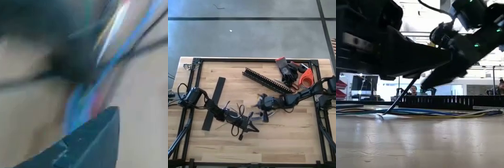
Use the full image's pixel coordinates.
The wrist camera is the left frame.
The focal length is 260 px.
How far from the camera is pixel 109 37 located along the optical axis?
0.22m

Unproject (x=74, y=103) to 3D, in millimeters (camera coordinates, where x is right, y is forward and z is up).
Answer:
(-6, 191, -13)

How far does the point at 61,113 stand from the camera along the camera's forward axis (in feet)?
0.62

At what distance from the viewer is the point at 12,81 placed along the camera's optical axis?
21.5 centimetres

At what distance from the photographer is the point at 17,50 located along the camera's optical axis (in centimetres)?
23.2

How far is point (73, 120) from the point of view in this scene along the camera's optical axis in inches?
7.26

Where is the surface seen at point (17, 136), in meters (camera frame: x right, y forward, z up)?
(-0.042, 0.189, -0.035)

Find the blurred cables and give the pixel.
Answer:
(121, 13)

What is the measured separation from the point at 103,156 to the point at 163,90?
0.366 ft

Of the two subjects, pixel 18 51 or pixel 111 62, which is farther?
pixel 18 51

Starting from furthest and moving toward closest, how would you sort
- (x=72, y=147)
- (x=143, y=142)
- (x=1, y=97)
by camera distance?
(x=1, y=97) > (x=143, y=142) > (x=72, y=147)

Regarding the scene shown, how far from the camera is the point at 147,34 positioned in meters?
0.21

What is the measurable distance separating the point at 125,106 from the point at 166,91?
0.03 metres

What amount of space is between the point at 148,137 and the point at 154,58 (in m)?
0.06

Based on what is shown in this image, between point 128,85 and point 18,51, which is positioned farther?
point 18,51

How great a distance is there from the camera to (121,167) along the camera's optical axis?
0.523 ft

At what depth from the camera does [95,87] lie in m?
0.19

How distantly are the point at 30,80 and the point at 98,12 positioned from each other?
0.272ft
